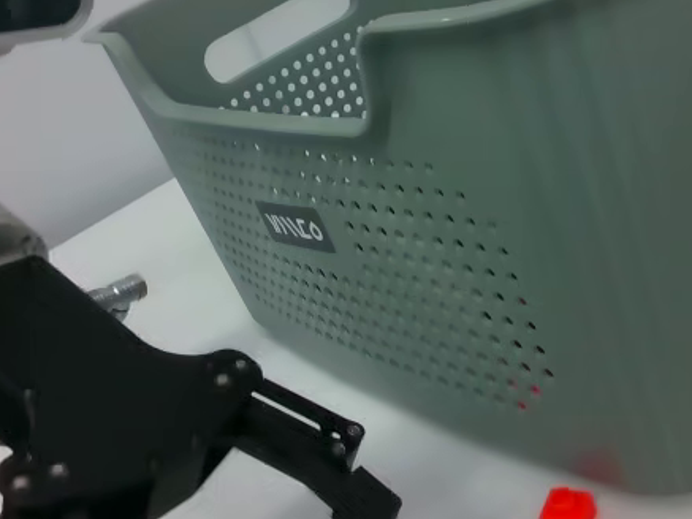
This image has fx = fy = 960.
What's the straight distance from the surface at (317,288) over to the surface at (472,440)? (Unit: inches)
Roughly 3.8 inches
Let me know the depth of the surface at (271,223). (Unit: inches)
Roughly 17.2 inches
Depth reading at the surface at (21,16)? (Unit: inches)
Roughly 13.1 inches
